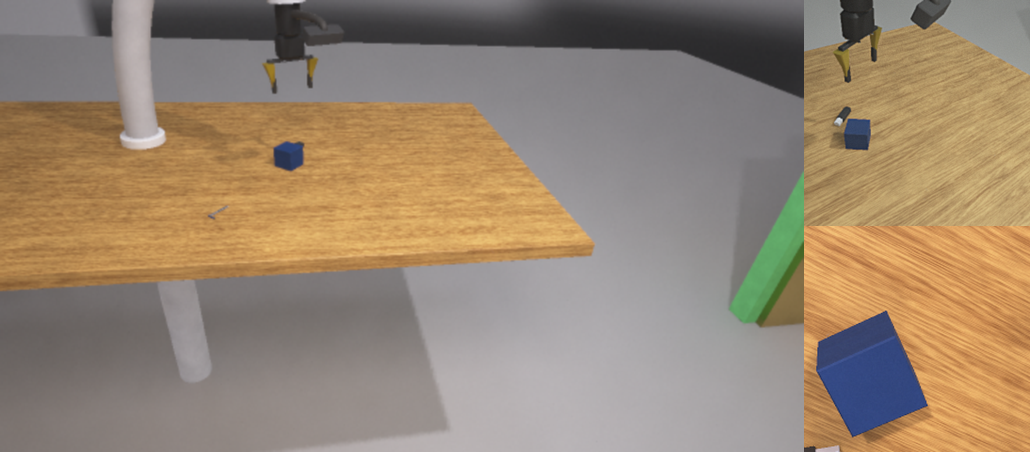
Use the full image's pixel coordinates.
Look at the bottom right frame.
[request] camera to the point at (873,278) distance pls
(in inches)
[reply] 11.0 in.
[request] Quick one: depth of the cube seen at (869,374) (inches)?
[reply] 9.9 in.
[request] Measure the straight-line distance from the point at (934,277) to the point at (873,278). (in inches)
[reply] 1.3 in.
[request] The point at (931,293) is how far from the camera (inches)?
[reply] 11.3 in.
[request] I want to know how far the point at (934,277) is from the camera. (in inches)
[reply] 11.2 in.
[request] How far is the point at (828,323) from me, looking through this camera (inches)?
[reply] 11.1 in.
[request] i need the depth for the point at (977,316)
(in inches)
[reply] 11.7 in.
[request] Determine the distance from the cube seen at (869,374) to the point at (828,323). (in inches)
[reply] 1.9 in.
